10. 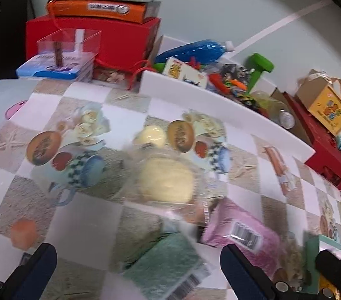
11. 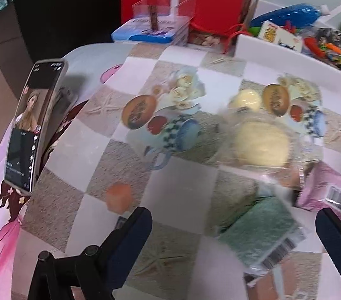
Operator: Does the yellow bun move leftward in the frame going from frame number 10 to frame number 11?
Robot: no
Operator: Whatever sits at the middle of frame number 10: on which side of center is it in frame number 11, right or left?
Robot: right
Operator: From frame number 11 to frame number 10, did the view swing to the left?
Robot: no
